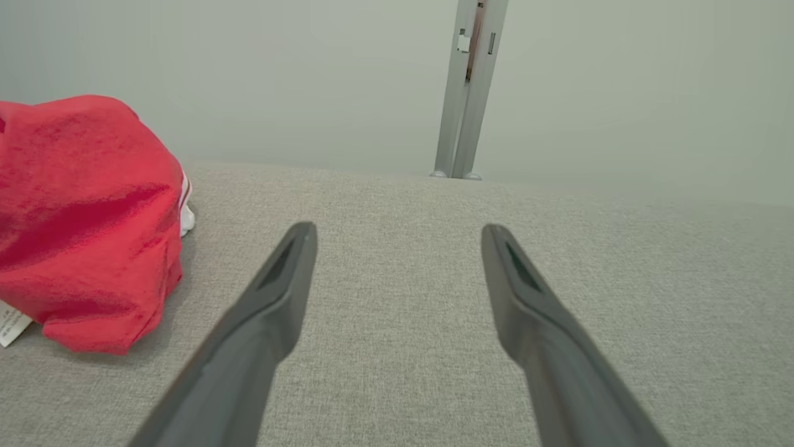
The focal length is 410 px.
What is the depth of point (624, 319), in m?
0.283
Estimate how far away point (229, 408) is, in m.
0.062
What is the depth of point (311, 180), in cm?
44.8
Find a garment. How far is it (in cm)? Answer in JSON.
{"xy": [55, 211], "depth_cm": 22.6}
